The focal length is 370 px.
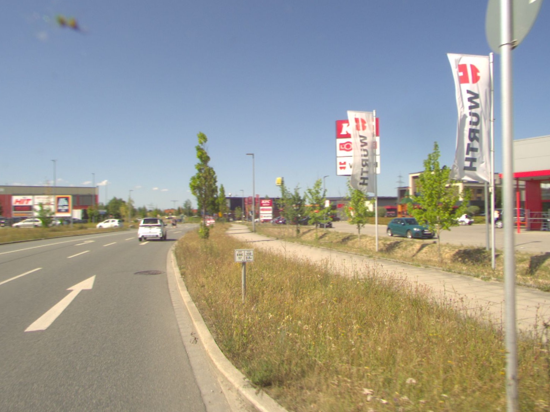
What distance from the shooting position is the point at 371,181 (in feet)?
60.6

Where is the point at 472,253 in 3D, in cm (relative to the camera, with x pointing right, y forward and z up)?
(934, 1765, -216)

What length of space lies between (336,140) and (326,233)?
127 ft

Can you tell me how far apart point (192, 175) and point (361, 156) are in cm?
848

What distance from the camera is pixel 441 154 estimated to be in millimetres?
15515

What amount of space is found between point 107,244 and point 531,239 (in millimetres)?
24399

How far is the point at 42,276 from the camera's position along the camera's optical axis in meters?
8.94

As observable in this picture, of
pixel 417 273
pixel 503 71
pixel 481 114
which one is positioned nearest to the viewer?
pixel 503 71

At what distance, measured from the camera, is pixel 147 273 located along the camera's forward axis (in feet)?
31.2

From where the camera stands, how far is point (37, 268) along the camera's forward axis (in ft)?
33.4

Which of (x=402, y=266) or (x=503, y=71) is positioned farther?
(x=402, y=266)

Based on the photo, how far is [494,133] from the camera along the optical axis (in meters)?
11.9

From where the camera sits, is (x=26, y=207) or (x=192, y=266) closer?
(x=192, y=266)

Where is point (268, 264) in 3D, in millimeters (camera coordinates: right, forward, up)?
(-139, 7974, -1214)

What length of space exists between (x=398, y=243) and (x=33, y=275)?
20.6 m

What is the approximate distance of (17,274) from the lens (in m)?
9.11

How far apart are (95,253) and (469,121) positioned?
554 inches

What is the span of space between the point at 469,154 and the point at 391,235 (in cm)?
1646

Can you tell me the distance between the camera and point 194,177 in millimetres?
18575

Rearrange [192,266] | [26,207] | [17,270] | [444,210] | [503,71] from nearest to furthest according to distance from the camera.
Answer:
[503,71]
[192,266]
[17,270]
[444,210]
[26,207]

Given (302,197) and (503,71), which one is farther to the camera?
(302,197)

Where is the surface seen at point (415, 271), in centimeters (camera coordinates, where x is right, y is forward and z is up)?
(326, 863, -147)

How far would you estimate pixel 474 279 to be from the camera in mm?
7539
